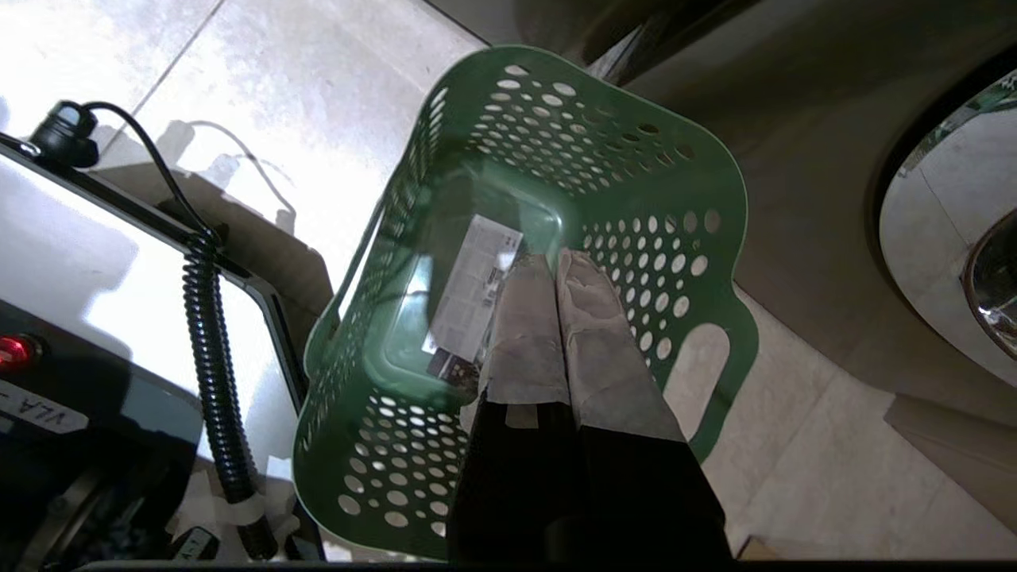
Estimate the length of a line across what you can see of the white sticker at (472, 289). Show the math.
True size ≈ 17.3 cm
Edge pixels: (448, 351), (498, 223)
Size in pixels = sqrt((498 - 448)^2 + (351 - 223)^2) = 137 px
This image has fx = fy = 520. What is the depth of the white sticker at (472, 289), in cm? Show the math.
Depth = focal length * true size / size in pixels = 520 * 17.3 / 137 = 65.7 cm
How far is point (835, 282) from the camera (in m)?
0.524
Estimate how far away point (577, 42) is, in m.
0.484
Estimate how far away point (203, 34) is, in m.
0.562
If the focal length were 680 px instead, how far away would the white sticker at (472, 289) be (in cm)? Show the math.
Depth = focal length * true size / size in pixels = 680 * 17.3 / 137 = 85.9 cm
